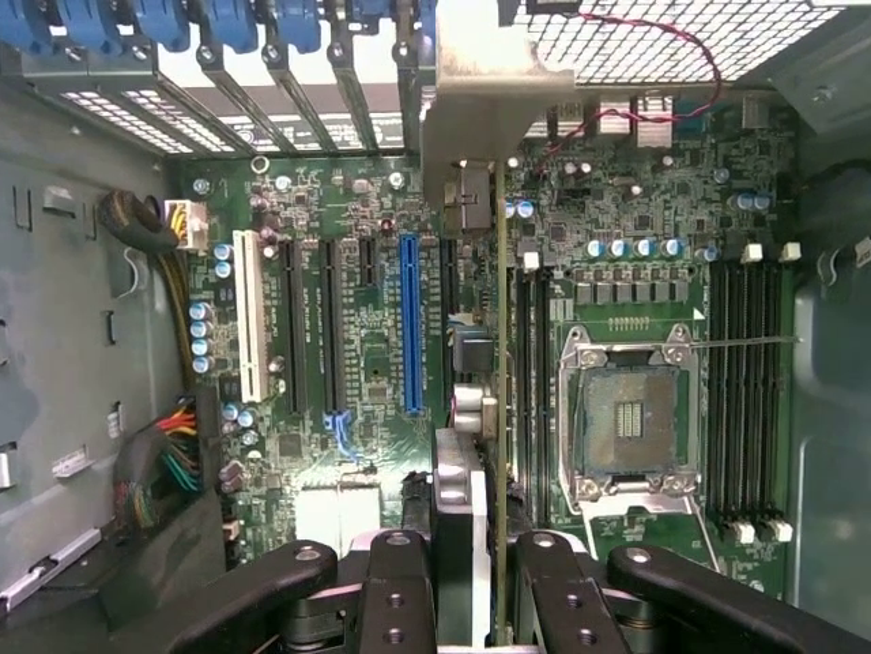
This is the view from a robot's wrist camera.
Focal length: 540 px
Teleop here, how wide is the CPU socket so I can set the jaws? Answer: 76 millimetres.
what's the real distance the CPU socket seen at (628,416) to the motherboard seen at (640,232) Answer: 98 millimetres.
